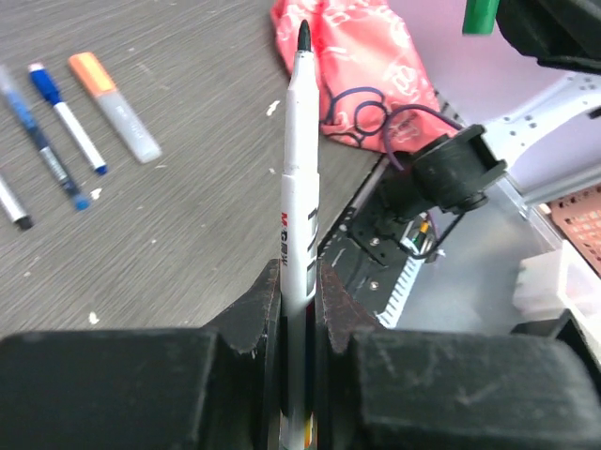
Question: Estimate the distance between the camera and the spot at pixel (515, 287). I need it in inches. Digits only.
Answer: 23.8

Question: Say the depth of the spot at pixel (321, 227). I need it in inches. Digits only.
Answer: 17.3

Question: What's the distance from my viewpoint to the spot at pixel (166, 181) in inches? Digits only.
Answer: 14.0

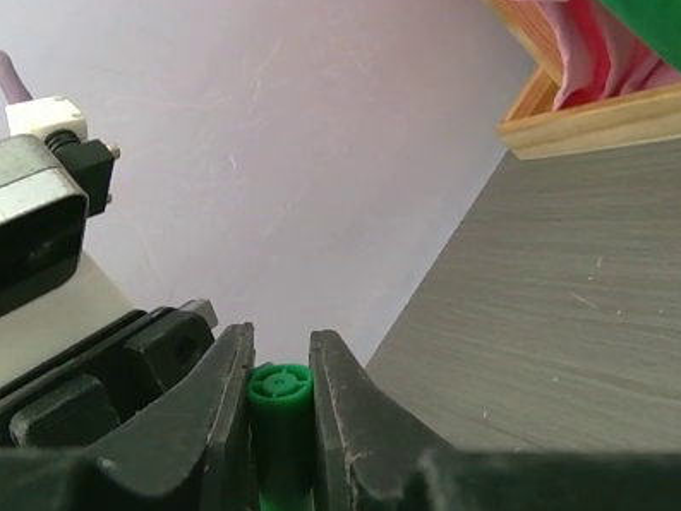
Question: Estimate the distance between the camera and the spot at pixel (669, 158). I need it in inches. Digits only.
Answer: 24.5

Question: Say the depth of the spot at pixel (657, 398). I need it in inches. Digits only.
Answer: 18.7

Question: What's the distance from my viewpoint to the spot at pixel (352, 131) in inches? Digits only.
Answer: 32.4

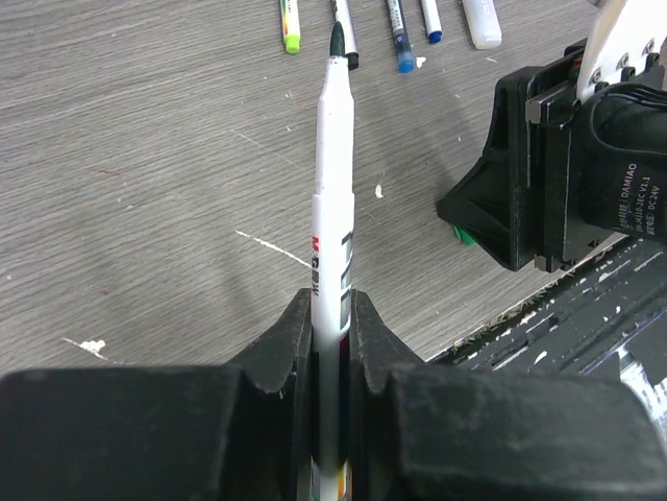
Question: Estimate the distance between the camera and the spot at pixel (436, 269). I need it in inches. Digits only.
Answer: 11.0

Question: Say the depth of the spot at pixel (550, 365). I need it in inches. Digits only.
Answer: 11.8

Question: What's the distance from my viewpoint to the spot at pixel (137, 475) in inches? Digits only.
Answer: 1.2

